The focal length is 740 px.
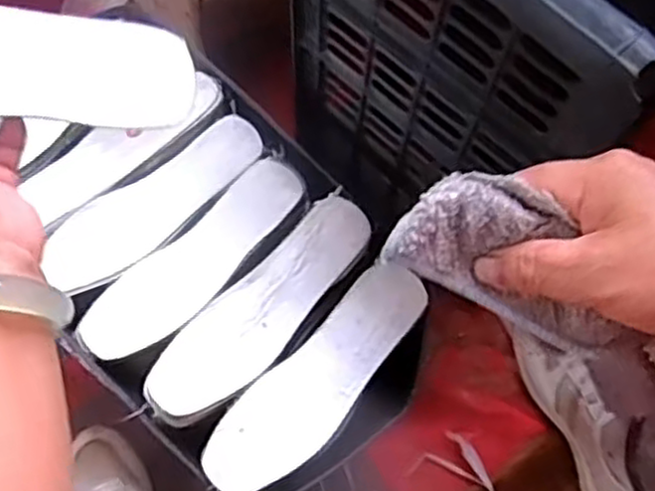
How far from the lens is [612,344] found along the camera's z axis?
0.307 metres

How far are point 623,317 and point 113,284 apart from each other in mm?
458

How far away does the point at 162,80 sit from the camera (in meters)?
0.381

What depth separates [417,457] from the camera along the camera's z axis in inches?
30.58

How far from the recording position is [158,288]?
64.0 cm

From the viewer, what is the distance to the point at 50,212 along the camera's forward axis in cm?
65.5

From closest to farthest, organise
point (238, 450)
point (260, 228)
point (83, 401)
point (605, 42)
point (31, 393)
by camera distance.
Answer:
point (31, 393) < point (605, 42) < point (238, 450) < point (260, 228) < point (83, 401)

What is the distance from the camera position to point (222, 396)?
1.959 feet

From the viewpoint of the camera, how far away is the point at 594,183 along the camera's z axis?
0.965ft

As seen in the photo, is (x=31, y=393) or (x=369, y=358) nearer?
(x=31, y=393)

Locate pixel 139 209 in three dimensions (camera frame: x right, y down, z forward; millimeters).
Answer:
(-174, -34, 675)

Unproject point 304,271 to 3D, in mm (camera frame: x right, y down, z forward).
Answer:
(-20, 23, 634)

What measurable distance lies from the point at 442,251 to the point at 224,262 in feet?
1.217

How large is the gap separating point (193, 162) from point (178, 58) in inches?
12.21

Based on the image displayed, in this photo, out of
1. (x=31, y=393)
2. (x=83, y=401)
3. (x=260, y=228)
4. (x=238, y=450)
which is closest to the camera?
(x=31, y=393)

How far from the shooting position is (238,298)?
0.637m

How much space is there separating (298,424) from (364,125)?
287 mm

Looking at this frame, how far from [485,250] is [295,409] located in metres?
0.325

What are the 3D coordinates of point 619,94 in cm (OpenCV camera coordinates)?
(16.0, -8.3, 41.2)

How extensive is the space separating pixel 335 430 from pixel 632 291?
0.369 metres

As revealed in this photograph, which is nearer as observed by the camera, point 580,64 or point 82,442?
point 580,64

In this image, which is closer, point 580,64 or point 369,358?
point 580,64

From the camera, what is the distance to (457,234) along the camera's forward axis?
1.032 feet
